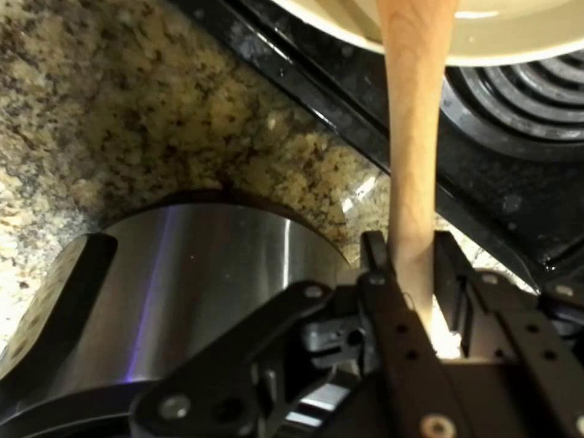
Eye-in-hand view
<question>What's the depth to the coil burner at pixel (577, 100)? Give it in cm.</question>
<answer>About 24.3cm</answer>
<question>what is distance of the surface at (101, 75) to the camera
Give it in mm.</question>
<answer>About 299mm</answer>
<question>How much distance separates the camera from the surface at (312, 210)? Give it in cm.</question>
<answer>About 37.0cm</answer>
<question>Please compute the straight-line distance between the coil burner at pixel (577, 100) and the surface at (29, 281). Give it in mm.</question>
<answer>About 441mm</answer>
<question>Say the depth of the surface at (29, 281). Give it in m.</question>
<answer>About 0.409m</answer>
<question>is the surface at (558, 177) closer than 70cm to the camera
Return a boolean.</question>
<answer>True</answer>
